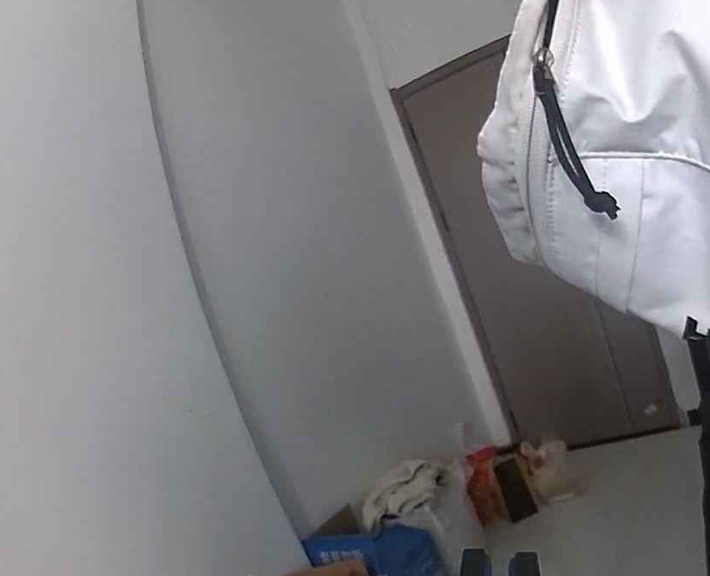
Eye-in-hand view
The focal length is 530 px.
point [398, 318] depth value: 2.20 metres.
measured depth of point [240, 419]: 1.39 metres.
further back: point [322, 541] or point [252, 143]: Point [252, 143].
